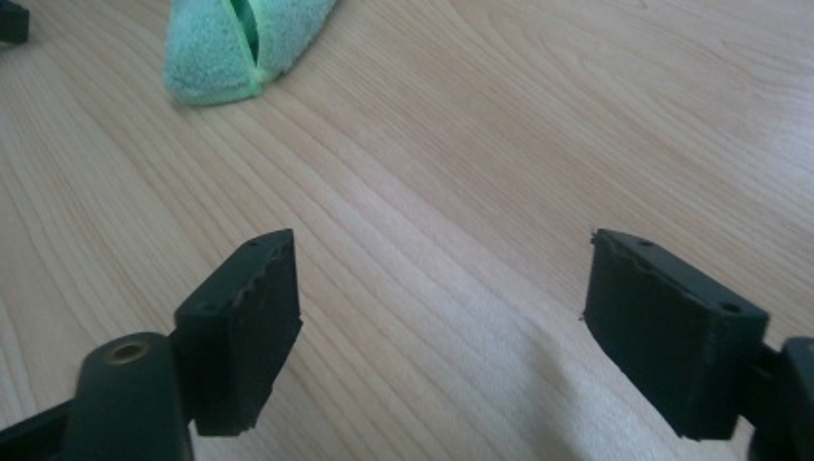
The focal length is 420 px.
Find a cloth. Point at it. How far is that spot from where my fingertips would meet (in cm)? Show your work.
Where the fingertips would meet: at (439, 254), depth ~ 11.2 cm
Cloth: at (235, 45), depth ~ 19.1 cm
Ahead = object depth - fingertip depth = 19.1 - 11.2 = 7.9 cm
Right of the fingertips ~ -8.7 cm
Down from the fingertips ~ -9.1 cm
Distance = sqrt(ahead**2 + right**2 + down**2) = sqrt(7.9**2 + (-8.7)**2 + (-9.1)**2) = 14.9 cm
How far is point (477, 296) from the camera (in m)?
0.14
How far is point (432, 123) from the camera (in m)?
0.18
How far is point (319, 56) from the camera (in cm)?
20.8
